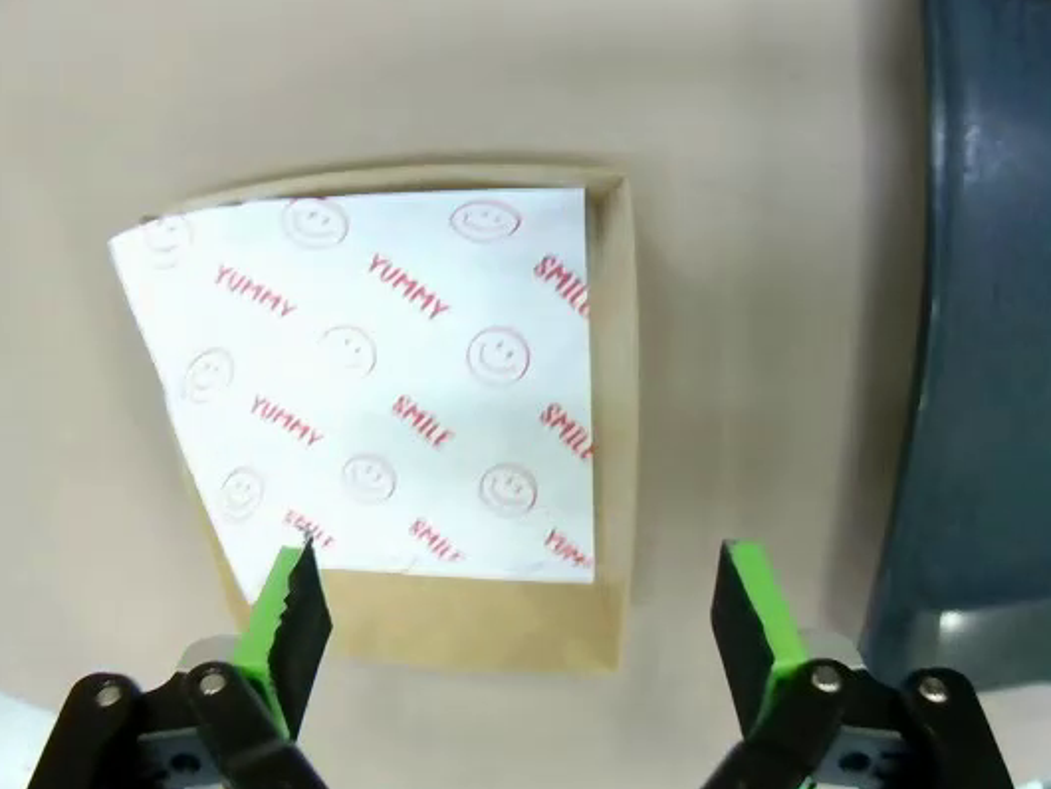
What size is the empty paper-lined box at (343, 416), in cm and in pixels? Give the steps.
Real size ≈ 13.5 cm
Endpoints: (169, 416), (637, 416)
Size in pixels = 637 - 169 = 468 px
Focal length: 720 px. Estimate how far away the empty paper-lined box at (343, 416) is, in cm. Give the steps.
Distance = focal length · real size / size in pixels = 720 · 13.5 / 468 = 20.8 cm
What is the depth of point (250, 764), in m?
0.081
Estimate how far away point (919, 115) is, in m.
0.166
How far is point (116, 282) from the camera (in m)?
0.222
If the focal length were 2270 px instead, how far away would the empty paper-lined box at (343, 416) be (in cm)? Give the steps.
Distance = focal length · real size / size in pixels = 2270 · 13.5 / 468 = 65.5 cm
